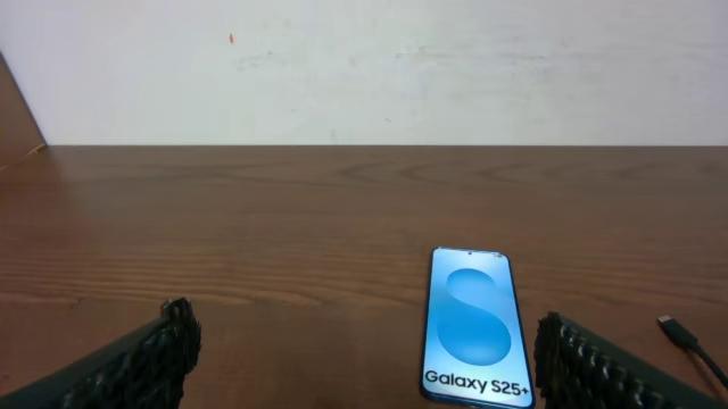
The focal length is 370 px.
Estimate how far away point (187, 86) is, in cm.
57.1
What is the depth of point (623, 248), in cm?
38.0
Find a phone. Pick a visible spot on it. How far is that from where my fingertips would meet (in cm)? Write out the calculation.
Where the fingertips would meet: pixel (363, 335), depth ≈ 9.5 cm
Phone: pixel (476, 373), depth ≈ 25.4 cm
Forward = object depth - fingertip depth = 25.4 - 9.5 = 15.9 cm
Right of the fingertips ≈ 7.6 cm
Down from the fingertips ≈ 8.2 cm
Distance = sqrt(forward^2 + right^2 + down^2) = sqrt(15.9^2 + 7.6^2 + 8.2^2) = 19.4 cm
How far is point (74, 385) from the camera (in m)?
0.061
